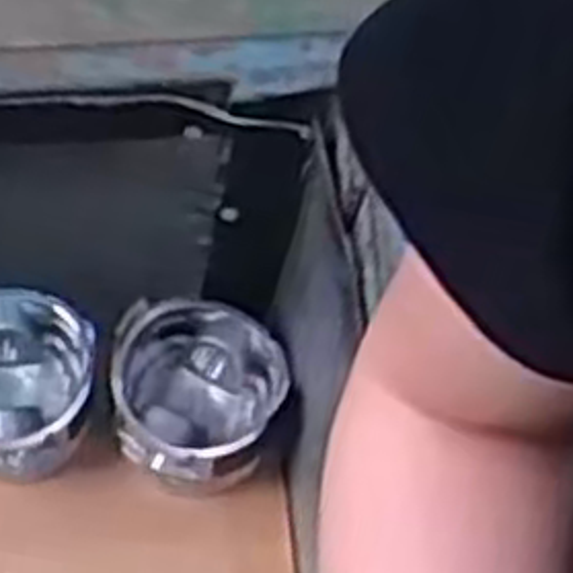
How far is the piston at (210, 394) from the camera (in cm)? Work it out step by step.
Opposite edges: (199, 299), (201, 489)
True span: about 9.7 cm
Apparent span = sqrt((201 - 199)^2 + (489 - 299)^2) = 190 px
Focal length: about 1390 px
Depth = focal length * true span / apparent span = 1390 * 9.7 / 190 = 71.0 cm
